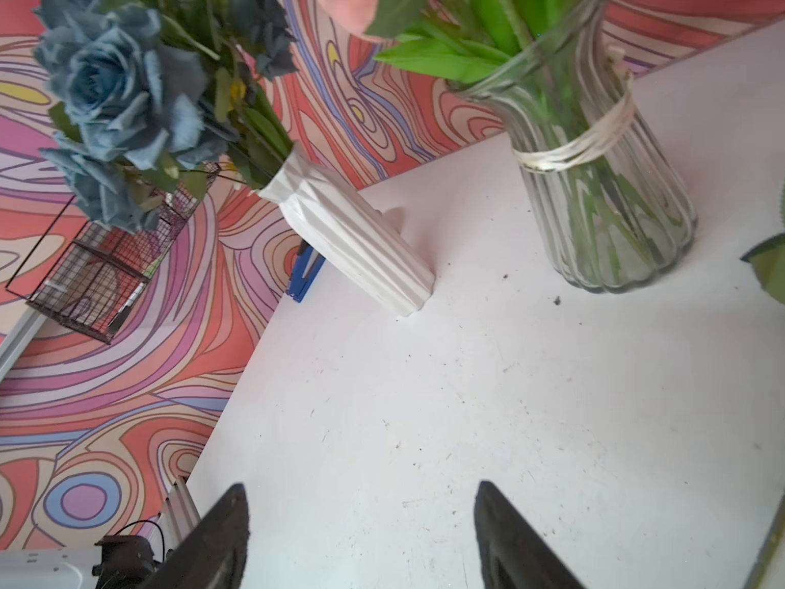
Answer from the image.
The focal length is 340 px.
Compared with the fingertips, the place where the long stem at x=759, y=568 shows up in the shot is lower.
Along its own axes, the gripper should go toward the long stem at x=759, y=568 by 0.208 meters right and 0.109 meters down.
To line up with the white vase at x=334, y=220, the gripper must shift left.
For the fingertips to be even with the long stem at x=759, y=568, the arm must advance 0.043 meters.
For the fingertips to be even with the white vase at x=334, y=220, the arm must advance 0.316 meters.
